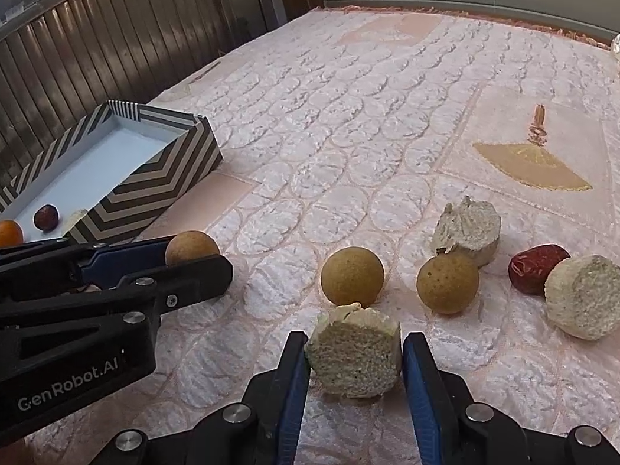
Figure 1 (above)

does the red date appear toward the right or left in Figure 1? Right.
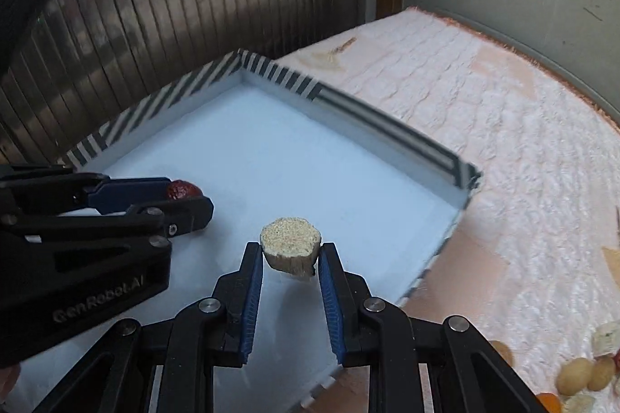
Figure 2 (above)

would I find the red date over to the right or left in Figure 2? Left.
